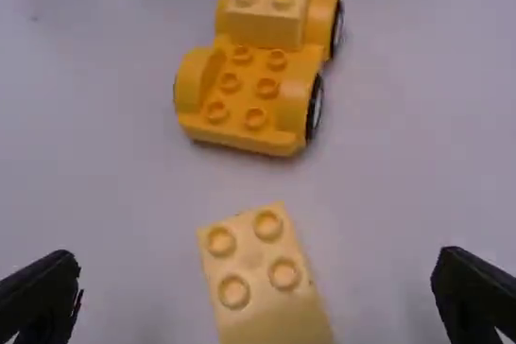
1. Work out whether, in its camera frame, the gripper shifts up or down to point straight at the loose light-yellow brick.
Down
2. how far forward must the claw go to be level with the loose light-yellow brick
0.014 meters
